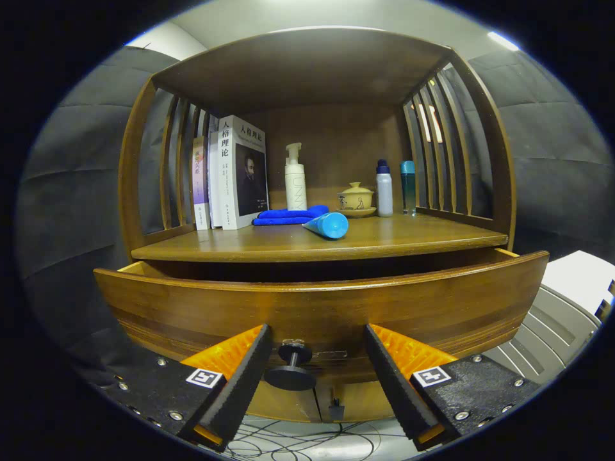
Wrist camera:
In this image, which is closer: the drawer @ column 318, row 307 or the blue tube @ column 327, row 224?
The drawer is closer.
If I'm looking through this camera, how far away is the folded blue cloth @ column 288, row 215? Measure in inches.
Approximately 16 in.
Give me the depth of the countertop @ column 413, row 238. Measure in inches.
The countertop @ column 413, row 238 sits about 8 in away.
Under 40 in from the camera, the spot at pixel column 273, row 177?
Yep.
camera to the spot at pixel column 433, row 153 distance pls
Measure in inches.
It's roughly 14 in from the lens.
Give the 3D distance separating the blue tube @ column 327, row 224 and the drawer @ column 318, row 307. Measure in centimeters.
13 cm or so.
